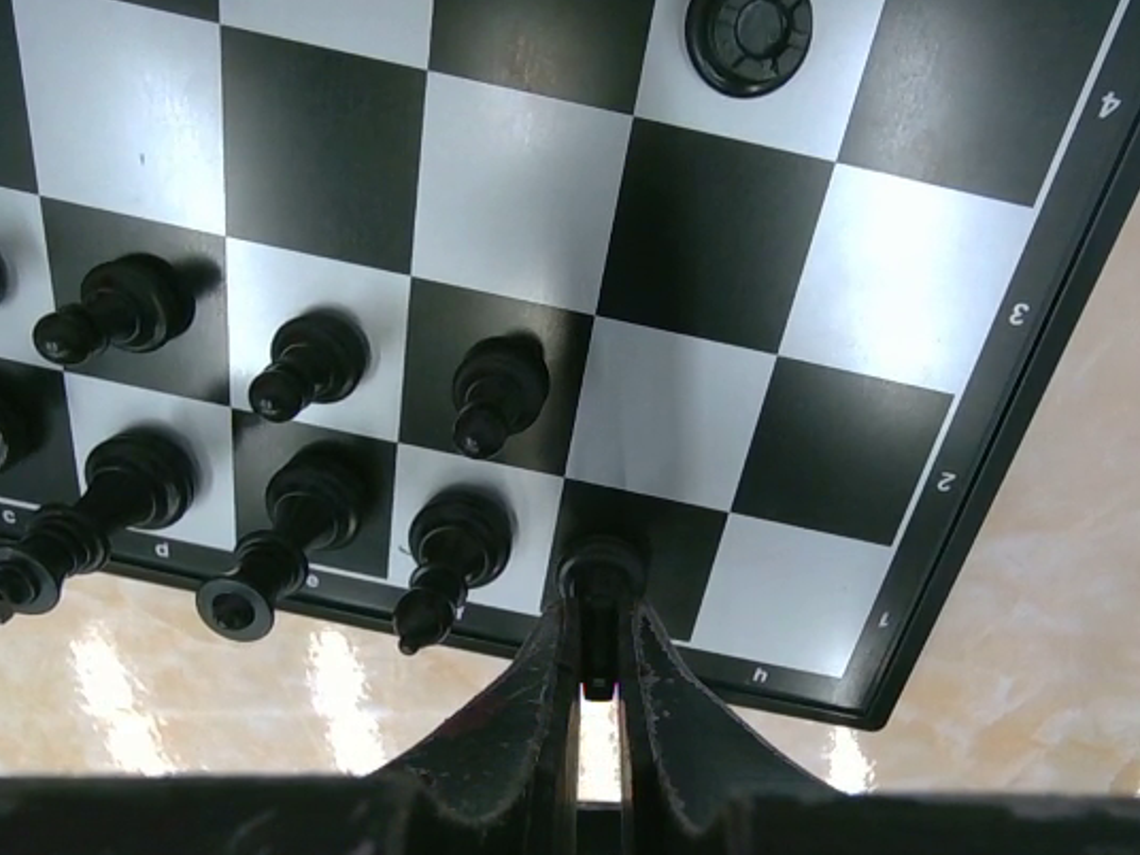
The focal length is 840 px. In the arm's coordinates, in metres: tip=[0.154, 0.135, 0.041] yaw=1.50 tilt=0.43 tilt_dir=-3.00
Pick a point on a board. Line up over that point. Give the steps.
Board: pixel (881, 264)
Where the gripper would land: (610, 582)
Gap right in the image ≈ 0.043 m
Gap up in the image ≈ 0.060 m
Image right, in the arm's axes = (cos(yaw), sin(yaw)) = (cos(1.50), sin(1.50)) = (0.071, 0.997)
Image up, in the arm's axes = (-sin(yaw), cos(yaw)) = (-0.997, 0.071)
Move = gap right × image right + gap up × image up = 0.043 × (0.071, 0.997) + 0.060 × (-0.997, 0.071) = (-0.057, 0.047) m
Goal = tip + move = (0.154, 0.135) + (-0.057, 0.047) = (0.097, 0.182) m
Length of the move = √((-0.057)² + 0.047²) = 0.074 m
Lined up before the move (within 0.02 m)? 0.074 ≥ 0.02, so no
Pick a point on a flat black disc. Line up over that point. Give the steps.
Flat black disc: pixel (747, 28)
Where the gripper would land: (610, 582)
Gap right in the image ≈ 0.019 m
Gap up in the image ≈ 0.093 m
Image right, in the arm's axes = (cos(yaw), sin(yaw)) = (cos(1.50), sin(1.50)) = (0.071, 0.997)
Image up, in the arm's axes = (-sin(yaw), cos(yaw)) = (-0.997, 0.071)
Move = gap right × image right + gap up × image up = 0.019 × (0.071, 0.997) + 0.093 × (-0.997, 0.071) = (-0.091, 0.026) m
Goal = tip + move = (0.154, 0.135) + (-0.091, 0.026) = (0.063, 0.161) m
Length of the move = √((-0.091)² + 0.026²) = 0.095 m
Lined up before the move (within 0.02 m)? 0.095 ≥ 0.02, so no
